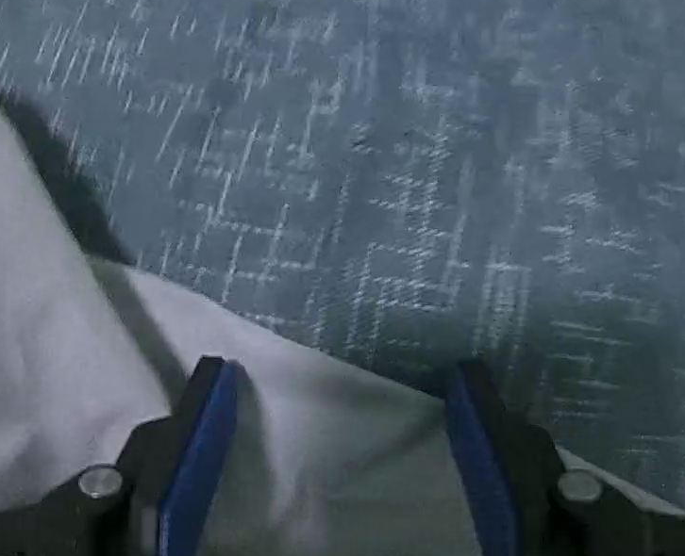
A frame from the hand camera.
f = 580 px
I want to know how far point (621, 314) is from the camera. Approximately 0.141 metres.
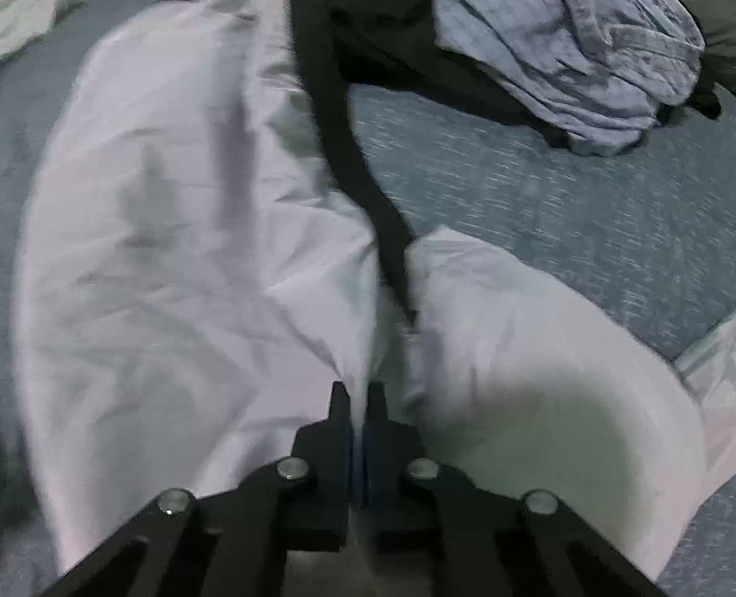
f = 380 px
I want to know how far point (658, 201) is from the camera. Approximately 0.267 metres.
